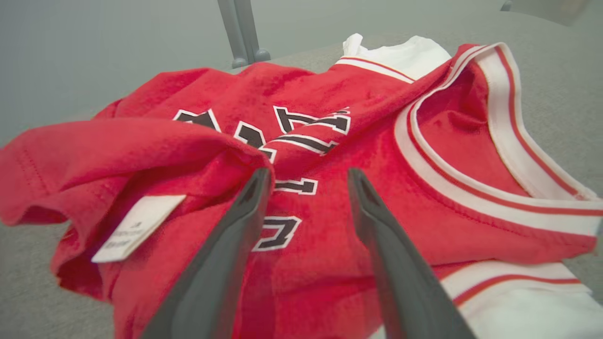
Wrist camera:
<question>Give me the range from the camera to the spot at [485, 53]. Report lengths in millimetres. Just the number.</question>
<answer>161</answer>
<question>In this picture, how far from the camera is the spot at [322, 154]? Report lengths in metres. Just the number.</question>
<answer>0.147</answer>
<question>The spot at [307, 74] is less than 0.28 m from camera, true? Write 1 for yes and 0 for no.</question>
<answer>1</answer>
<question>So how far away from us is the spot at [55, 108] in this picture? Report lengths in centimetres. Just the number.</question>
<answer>47.0</answer>
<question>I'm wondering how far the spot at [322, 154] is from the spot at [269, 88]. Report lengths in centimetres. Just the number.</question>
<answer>7.9</answer>
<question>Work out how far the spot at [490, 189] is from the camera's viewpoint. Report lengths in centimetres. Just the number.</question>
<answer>12.3</answer>
